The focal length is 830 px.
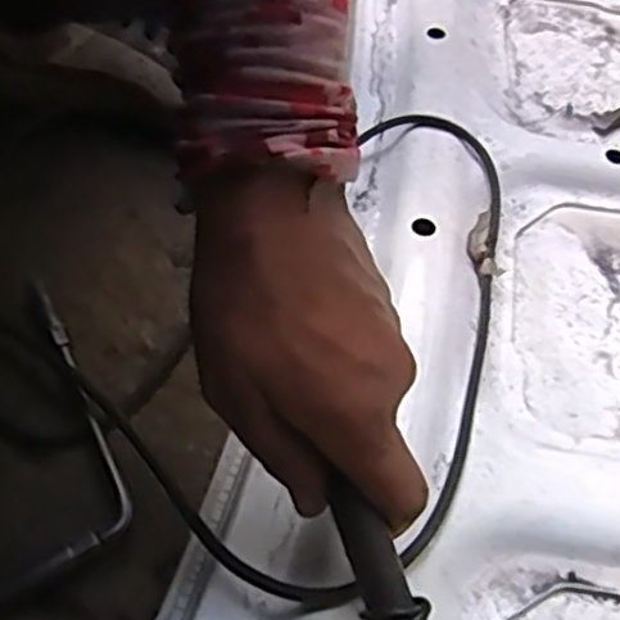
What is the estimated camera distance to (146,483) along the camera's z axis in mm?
426

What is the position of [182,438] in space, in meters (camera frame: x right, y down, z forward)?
(-0.066, 0.066, 0.443)

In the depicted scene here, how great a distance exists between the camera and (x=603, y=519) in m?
0.410

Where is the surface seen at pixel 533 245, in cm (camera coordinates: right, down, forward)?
(14.3, -4.2, 53.5)

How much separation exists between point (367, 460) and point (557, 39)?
0.493 metres

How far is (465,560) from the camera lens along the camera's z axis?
1.298ft

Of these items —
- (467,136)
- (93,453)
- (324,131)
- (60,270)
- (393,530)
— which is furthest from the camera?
(467,136)

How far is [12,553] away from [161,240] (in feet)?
0.668

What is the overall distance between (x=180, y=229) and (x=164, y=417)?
14.0 cm

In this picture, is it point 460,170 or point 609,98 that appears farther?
point 609,98

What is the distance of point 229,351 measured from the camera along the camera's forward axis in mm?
290

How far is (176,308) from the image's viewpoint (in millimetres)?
493

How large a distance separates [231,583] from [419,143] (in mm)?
293

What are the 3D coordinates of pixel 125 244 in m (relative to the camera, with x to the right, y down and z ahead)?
(-0.116, -0.042, 0.518)

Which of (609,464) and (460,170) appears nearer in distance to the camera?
(609,464)

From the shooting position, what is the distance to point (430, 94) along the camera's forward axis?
570mm

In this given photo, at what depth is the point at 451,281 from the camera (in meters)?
0.488

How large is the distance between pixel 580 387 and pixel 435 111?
0.692 ft

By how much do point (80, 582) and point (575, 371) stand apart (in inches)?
11.20

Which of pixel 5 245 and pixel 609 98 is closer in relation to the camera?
pixel 5 245

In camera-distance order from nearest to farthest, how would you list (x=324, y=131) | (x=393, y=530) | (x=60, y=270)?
(x=324, y=131), (x=393, y=530), (x=60, y=270)

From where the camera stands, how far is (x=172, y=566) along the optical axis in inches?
16.00

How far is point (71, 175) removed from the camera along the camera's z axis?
1.788ft
